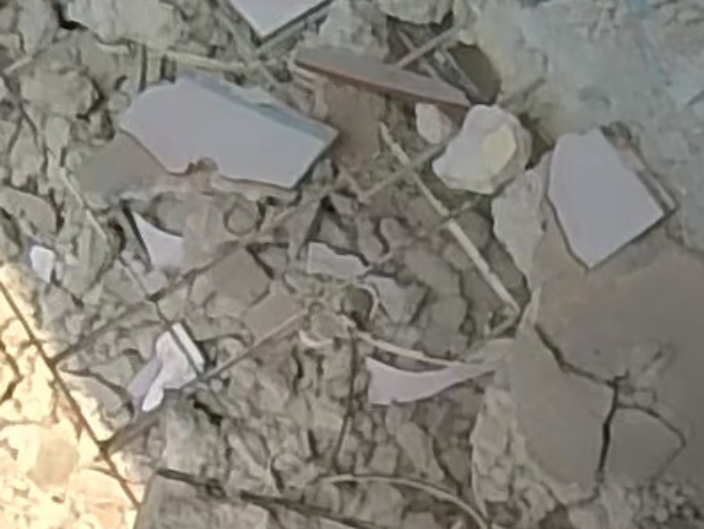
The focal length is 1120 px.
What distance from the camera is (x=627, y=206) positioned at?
2.943ft

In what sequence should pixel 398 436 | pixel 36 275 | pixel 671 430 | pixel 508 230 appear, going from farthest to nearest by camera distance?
pixel 36 275
pixel 398 436
pixel 508 230
pixel 671 430

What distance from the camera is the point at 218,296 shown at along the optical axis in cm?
137.0

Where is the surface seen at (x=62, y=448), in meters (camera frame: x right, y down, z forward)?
(-0.364, 0.232, 1.439)

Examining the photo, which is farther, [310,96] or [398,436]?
[398,436]

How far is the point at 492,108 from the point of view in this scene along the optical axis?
0.966 m

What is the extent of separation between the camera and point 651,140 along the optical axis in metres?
0.916

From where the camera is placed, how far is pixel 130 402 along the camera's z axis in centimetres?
141.1

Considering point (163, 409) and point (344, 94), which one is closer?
point (344, 94)

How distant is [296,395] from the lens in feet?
4.426

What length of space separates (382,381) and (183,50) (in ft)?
1.663

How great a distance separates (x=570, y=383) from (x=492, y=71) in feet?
1.061

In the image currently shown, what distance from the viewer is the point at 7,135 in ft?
4.995

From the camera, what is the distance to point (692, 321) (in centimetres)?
88.0

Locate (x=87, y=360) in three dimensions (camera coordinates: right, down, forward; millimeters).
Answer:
(-330, 119, 1425)

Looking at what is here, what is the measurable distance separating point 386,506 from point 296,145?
0.527 metres

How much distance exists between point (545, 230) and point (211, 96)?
0.305 metres

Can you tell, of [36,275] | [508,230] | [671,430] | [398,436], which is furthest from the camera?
[36,275]

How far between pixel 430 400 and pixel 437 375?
0.031 metres

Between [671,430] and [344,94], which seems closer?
[671,430]

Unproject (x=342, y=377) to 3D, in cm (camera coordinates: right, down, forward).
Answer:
(-1.1, 13.6, 134.8)

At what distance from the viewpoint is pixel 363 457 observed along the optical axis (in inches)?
52.13

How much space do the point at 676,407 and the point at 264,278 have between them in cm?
62.4
